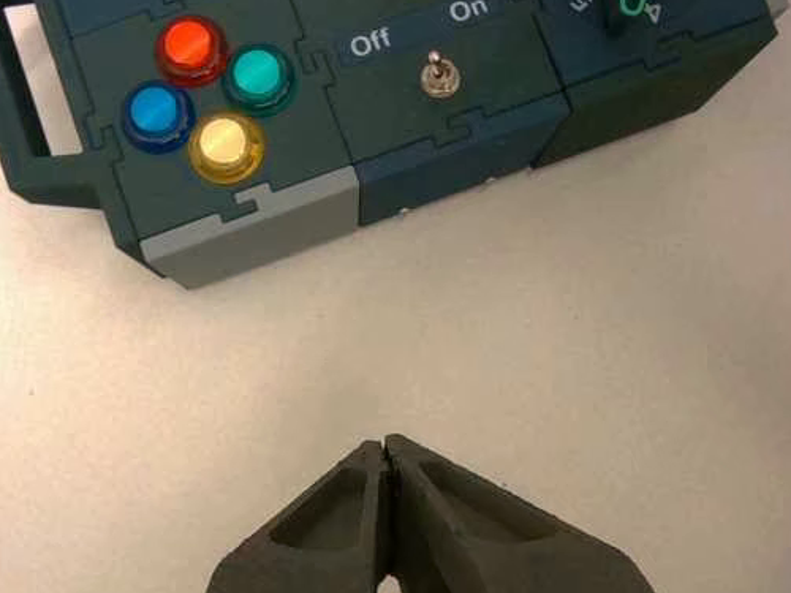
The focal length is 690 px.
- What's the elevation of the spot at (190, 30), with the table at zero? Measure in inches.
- 3.8 inches.
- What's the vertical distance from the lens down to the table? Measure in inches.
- 14.9 inches.
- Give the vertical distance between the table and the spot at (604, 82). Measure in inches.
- 3.4 inches.
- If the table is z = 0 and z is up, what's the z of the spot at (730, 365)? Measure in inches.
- 0.0 inches.
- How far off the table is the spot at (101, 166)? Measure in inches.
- 3.4 inches.
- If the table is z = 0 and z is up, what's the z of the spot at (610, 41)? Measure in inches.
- 3.4 inches.
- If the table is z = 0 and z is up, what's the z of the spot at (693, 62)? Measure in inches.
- 3.4 inches.
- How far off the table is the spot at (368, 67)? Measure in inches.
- 3.4 inches.
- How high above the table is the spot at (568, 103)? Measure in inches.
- 3.4 inches.
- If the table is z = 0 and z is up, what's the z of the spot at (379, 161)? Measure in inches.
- 3.4 inches.
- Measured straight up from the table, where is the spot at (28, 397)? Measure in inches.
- 0.0 inches.
